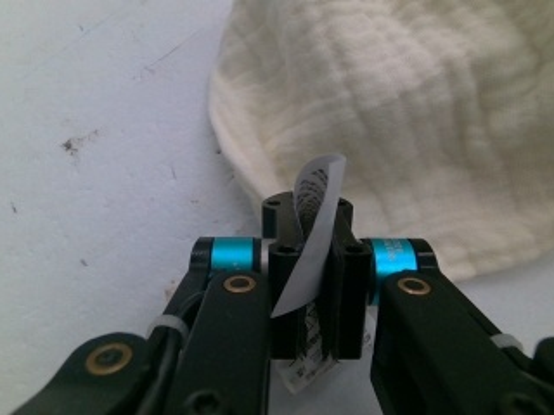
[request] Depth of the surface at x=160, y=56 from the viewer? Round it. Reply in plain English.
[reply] The surface at x=160, y=56 has a depth from the camera of 15 cm.
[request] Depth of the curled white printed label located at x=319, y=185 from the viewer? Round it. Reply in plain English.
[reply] The curled white printed label located at x=319, y=185 has a depth from the camera of 8 cm.
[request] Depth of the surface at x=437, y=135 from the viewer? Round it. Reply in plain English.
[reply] The surface at x=437, y=135 has a depth from the camera of 10 cm.
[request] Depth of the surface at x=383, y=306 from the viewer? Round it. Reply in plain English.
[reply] The surface at x=383, y=306 has a depth from the camera of 7 cm.
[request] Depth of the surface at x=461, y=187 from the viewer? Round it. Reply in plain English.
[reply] The surface at x=461, y=187 has a depth from the camera of 10 cm.
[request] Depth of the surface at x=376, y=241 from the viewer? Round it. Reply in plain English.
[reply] The surface at x=376, y=241 has a depth from the camera of 8 cm.
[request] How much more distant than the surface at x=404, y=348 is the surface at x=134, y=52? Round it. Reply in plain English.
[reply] Relative to the surface at x=404, y=348, the surface at x=134, y=52 is further back by 8 cm.
